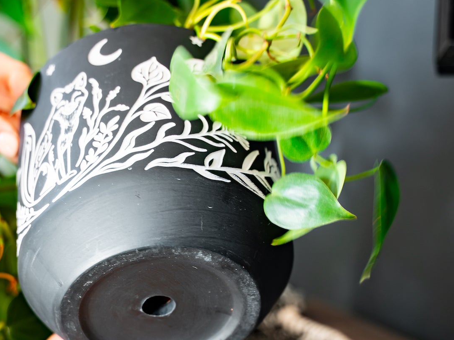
Distance of the black terracotta planter from the lens?
a: 80 cm
b: 49 cm
=> b
How far from the camera would you say pixel x=232, y=177 is?
a: 51 cm
b: 32 cm
c: 21 cm
d: 80 cm
=> a
Depth check: is the philodendron leaf @ x=264, y=109 in front of the planter base from the camera's point of view?
a: Yes
b: No
=> a
How much distance lies between the planter base @ x=161, y=307 and pixel x=258, y=269, point to point?
a: 7 cm
b: 14 cm
=> a
What is the depth value of pixel x=144, y=195?
a: 49 cm
b: 28 cm
=> a
Estimate the distance between the camera and pixel x=258, y=269.
a: 78 cm
b: 117 cm
c: 52 cm
d: 177 cm
=> c
